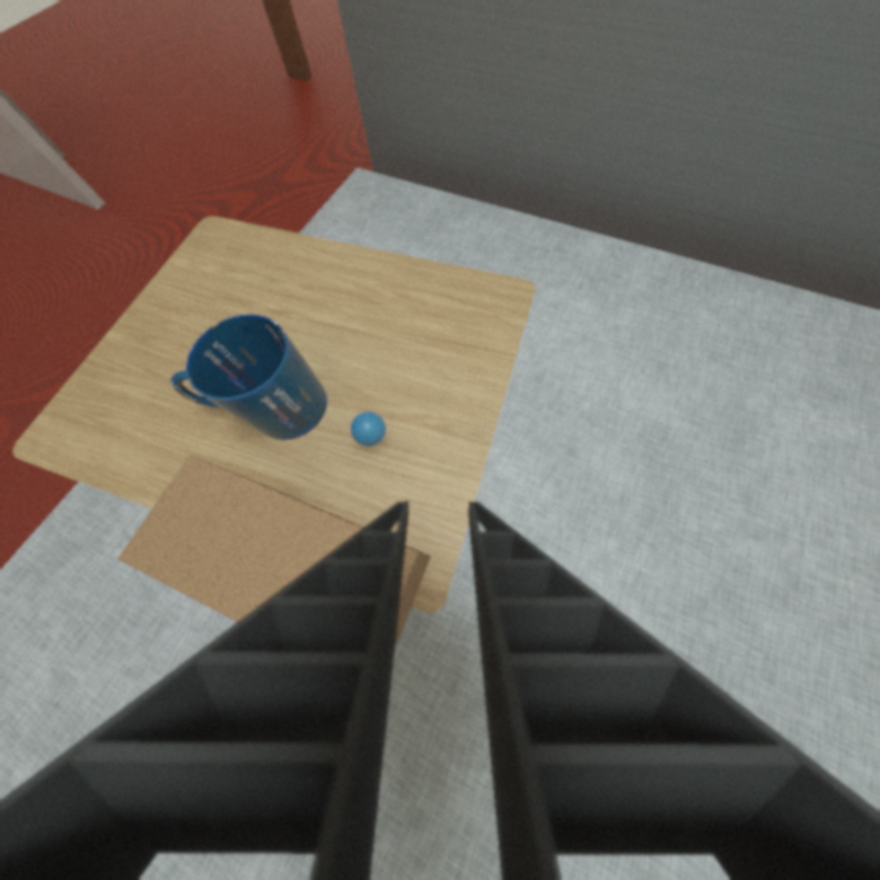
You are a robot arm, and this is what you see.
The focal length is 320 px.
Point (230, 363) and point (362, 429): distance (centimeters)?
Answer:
16.4
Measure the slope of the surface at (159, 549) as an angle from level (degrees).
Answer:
0
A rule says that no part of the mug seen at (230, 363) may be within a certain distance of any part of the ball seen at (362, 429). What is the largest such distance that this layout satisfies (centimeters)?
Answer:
4.7
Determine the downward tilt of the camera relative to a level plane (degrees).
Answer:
69
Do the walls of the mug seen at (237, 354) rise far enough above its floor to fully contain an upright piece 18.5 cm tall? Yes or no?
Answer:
No
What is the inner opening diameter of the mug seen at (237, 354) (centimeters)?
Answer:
9.2
